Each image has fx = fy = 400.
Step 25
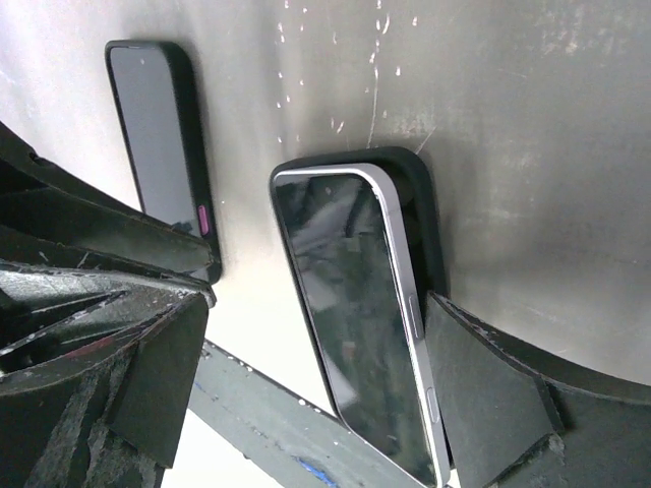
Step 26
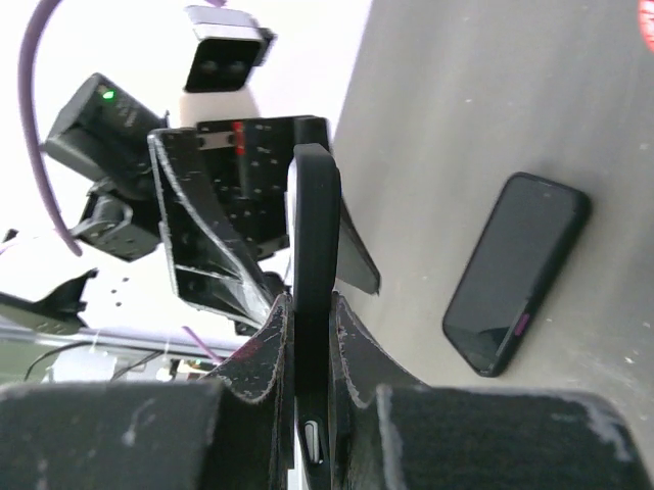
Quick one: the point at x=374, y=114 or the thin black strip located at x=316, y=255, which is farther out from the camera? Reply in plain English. Farther: the point at x=374, y=114
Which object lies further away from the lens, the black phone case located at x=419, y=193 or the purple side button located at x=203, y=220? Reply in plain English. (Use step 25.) The purple side button lies farther out.
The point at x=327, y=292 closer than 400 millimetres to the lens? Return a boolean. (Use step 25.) true
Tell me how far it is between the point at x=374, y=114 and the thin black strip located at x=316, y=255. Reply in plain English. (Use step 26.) 555 millimetres
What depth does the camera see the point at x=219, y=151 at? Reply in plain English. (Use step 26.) Depth: 251 millimetres.
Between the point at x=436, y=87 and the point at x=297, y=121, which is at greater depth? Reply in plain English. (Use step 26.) That's the point at x=436, y=87.
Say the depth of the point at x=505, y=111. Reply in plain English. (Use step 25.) Estimated at 120 millimetres.
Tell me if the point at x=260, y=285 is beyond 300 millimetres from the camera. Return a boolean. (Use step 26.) false
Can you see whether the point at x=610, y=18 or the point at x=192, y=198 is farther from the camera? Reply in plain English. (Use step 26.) The point at x=610, y=18 is further away.
